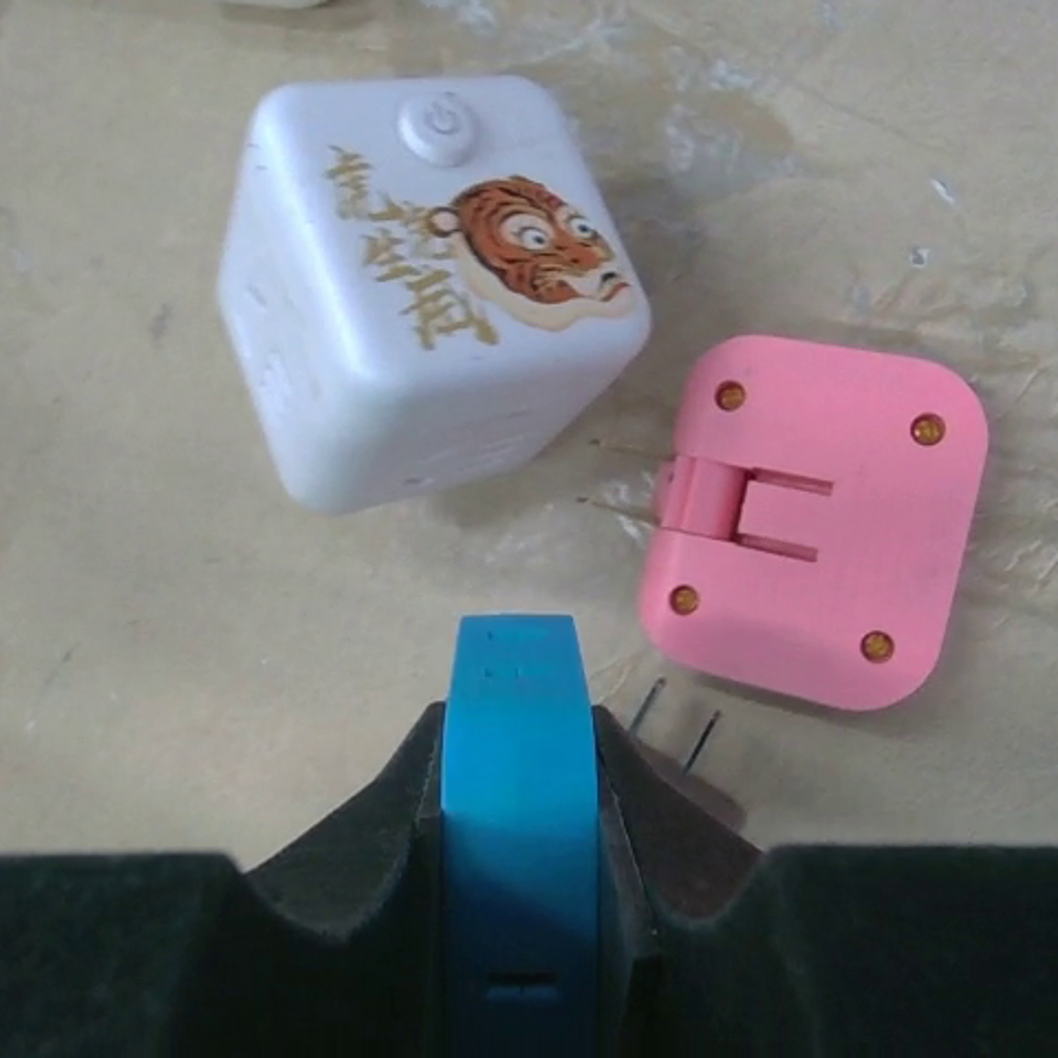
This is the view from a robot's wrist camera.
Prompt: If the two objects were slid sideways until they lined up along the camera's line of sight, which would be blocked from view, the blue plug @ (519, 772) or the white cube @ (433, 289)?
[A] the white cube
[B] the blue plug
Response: [A]

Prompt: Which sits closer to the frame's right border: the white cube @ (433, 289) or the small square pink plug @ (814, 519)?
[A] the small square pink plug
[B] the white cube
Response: [A]

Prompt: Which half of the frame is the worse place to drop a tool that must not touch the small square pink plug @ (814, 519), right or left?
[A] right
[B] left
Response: [A]

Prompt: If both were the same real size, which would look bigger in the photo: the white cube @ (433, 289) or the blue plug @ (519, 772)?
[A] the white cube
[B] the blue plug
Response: [B]

